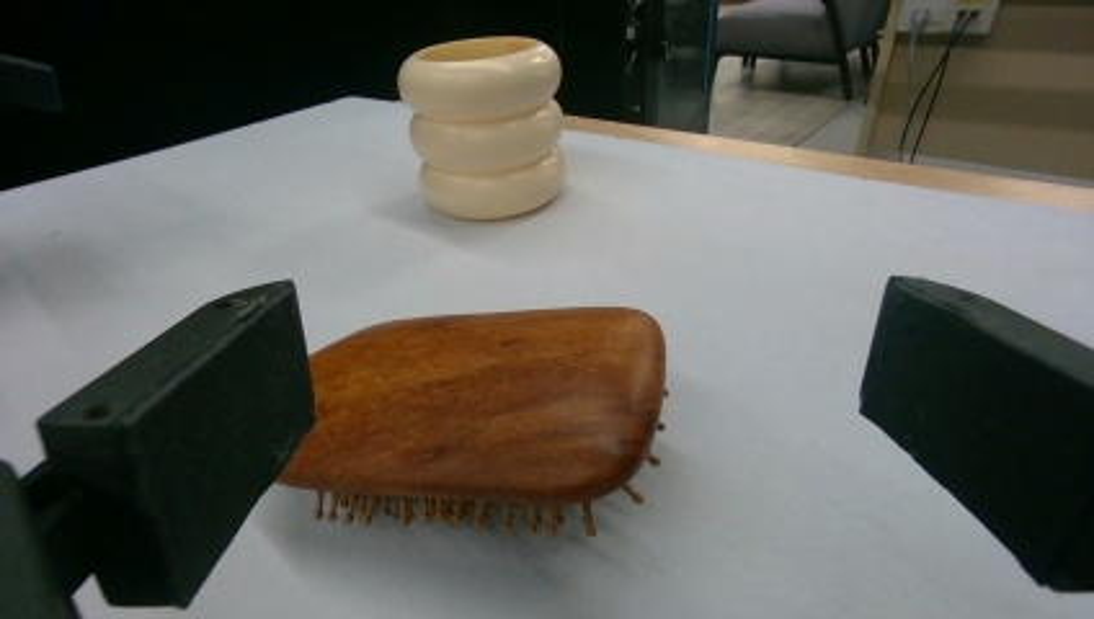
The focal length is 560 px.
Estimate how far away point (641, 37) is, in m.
1.588
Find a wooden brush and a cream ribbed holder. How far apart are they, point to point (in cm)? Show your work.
Wooden brush: pixel (488, 411), depth: about 15.6 cm
Cream ribbed holder: pixel (476, 83), depth: about 32.1 cm
Offset in the image plane: about 15.9 cm
Depth offset = 32.1 - 15.6 = 16.5 cm
Distance = sqrt(offset in the image plane^2 + depth offset^2) = sqrt(15.9^2 + 16.5^2) = 22.9 cm
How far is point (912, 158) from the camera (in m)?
1.335
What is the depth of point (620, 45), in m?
1.558
